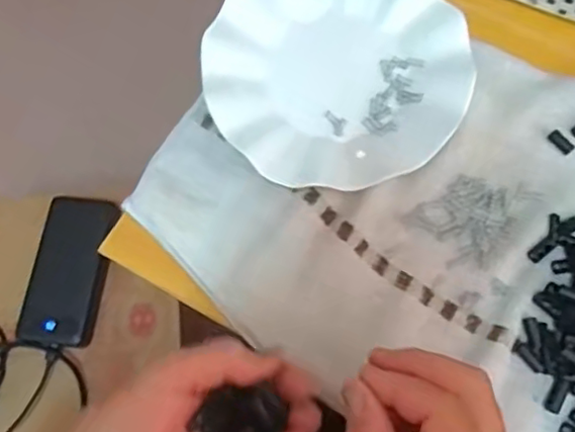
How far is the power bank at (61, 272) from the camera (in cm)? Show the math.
Edges: (84, 197), (49, 347)
Real size ≈ 16.3 cm
Size in the image = sqrt((84 - 49)^2 + (347 - 197)^2) = 154 px
Focal length ≈ 620 px
Distance = focal length * real size / size in the image = 620 * 16.3 / 154 = 65.6 cm
